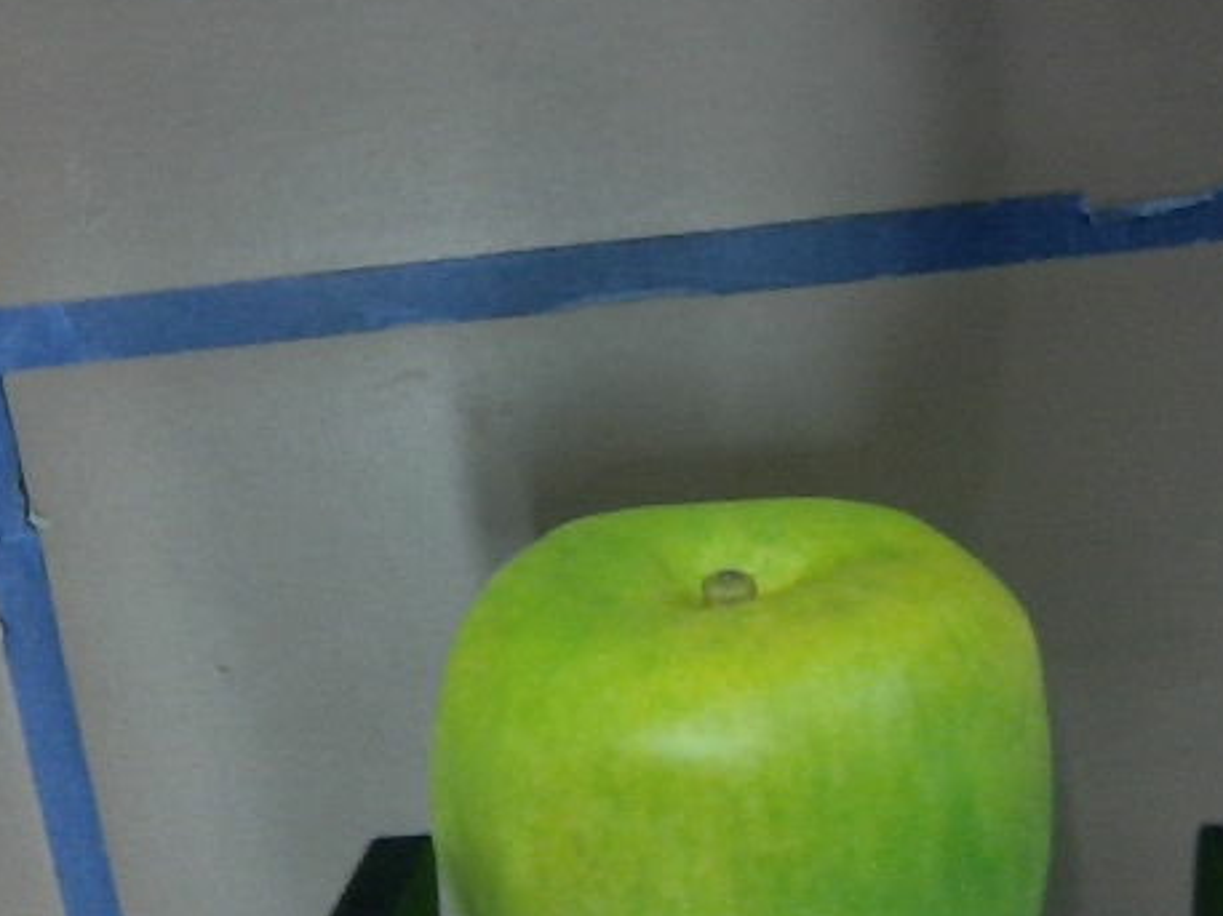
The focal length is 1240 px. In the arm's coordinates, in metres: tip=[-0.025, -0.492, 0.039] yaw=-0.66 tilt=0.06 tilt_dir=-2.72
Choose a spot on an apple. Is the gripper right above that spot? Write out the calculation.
Apple: pixel (743, 730)
Where the gripper would land: (808, 857)
Offset right in the picture ≈ -0.008 m
Offset up in the picture ≈ 0.029 m
Picture right, in the arm's axes = (cos(yaw), sin(yaw)) = (cos(-0.66), sin(-0.66)) = (0.790, -0.613)
Picture up, in the arm's axes = (-sin(yaw), cos(yaw)) = (0.613, 0.790)
Move = offset right × picture right + offset up × picture up = -0.008 × (0.790, -0.613) + 0.029 × (0.613, 0.790) = (0.011, 0.028) m
Goal = tip + move = (-0.025, -0.492) + (0.011, 0.028) = (-0.014, -0.464) m
Length of the move = √(0.011² + 0.028²) = 0.030 m
Lined up (within 0.02 m)? 0.030 ≥ 0.02, so no
